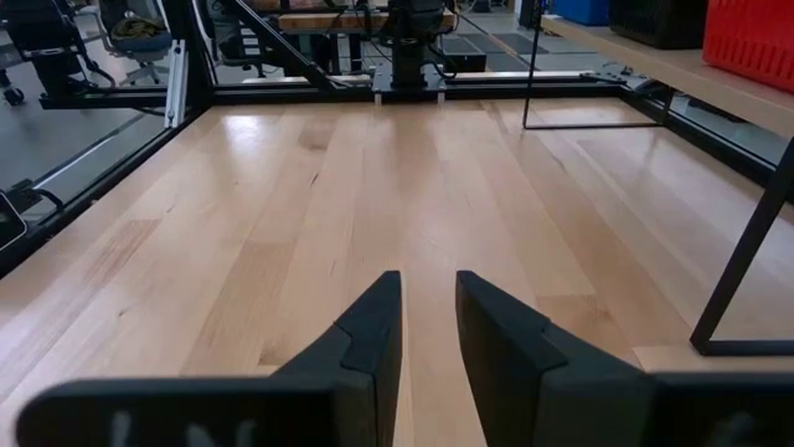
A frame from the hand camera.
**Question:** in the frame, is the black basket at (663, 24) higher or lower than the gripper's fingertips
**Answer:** Higher.

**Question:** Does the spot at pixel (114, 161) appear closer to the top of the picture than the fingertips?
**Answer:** Yes.

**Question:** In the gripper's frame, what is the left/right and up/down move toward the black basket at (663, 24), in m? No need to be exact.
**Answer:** 0.20 meters right; 0.09 meters up.

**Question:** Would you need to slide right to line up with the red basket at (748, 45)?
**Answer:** Yes.

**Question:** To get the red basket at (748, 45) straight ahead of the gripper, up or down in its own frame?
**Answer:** Up.

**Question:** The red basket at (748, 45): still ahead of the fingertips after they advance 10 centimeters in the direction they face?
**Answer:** Yes.

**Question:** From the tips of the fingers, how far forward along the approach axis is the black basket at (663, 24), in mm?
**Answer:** About 249 millimeters.

